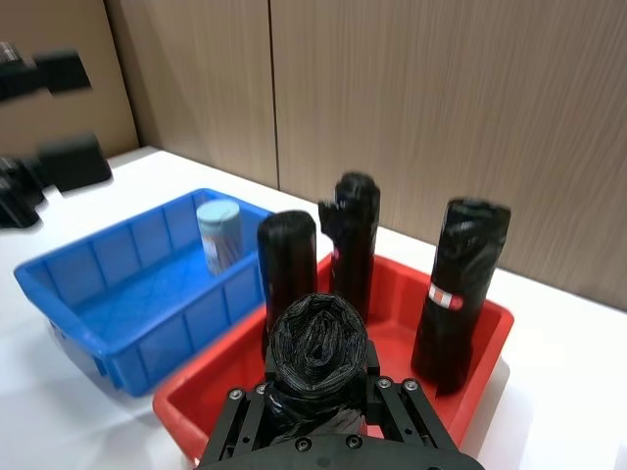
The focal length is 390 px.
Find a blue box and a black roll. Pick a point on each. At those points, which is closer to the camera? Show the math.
Blue box: pixel (129, 293), depth ≈ 44.3 cm
Black roll: pixel (473, 234), depth ≈ 27.1 cm
Compare the depths: 27.1 < 44.3
Answer: black roll
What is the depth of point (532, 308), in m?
0.43
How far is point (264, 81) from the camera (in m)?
0.58
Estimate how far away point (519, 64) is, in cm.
38.0
